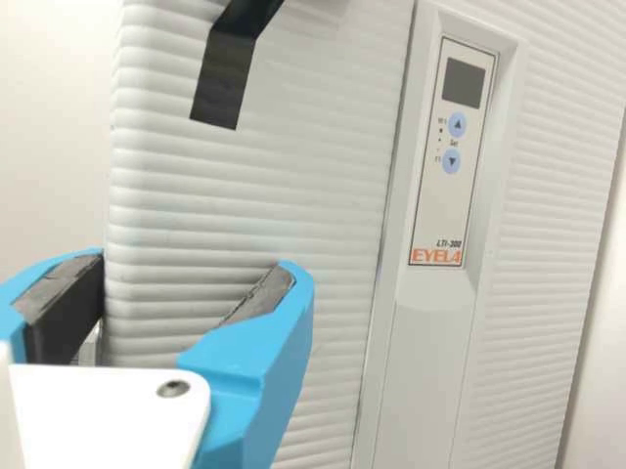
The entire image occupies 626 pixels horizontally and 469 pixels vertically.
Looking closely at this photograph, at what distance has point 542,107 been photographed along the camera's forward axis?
8.65 inches

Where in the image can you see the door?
[245, 195]
